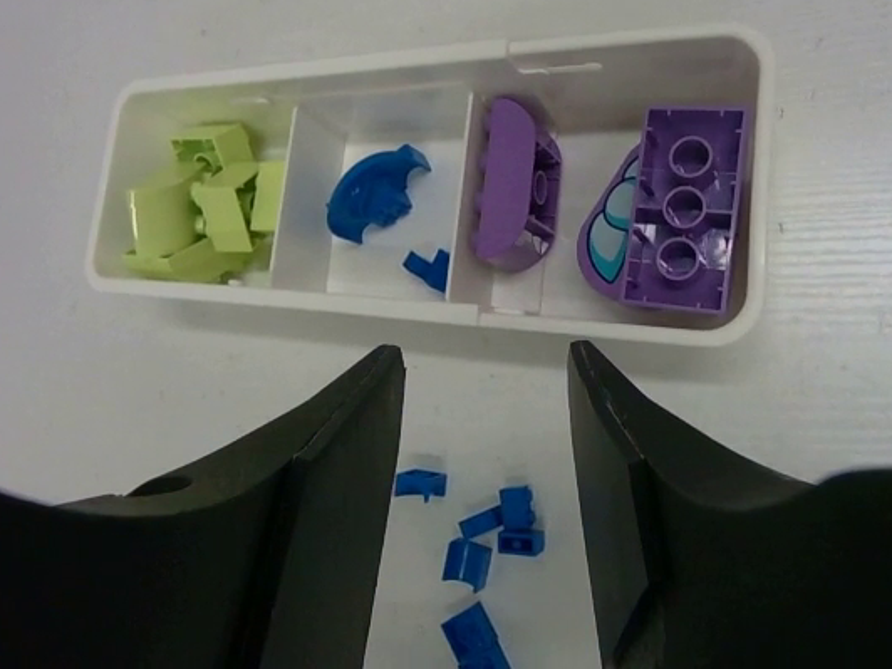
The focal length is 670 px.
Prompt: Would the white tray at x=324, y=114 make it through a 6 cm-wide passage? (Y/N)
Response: N

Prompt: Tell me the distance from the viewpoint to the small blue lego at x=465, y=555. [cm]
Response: 26 cm

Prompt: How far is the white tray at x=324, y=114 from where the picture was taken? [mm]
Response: 295 mm

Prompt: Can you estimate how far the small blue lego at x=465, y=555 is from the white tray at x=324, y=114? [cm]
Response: 20 cm

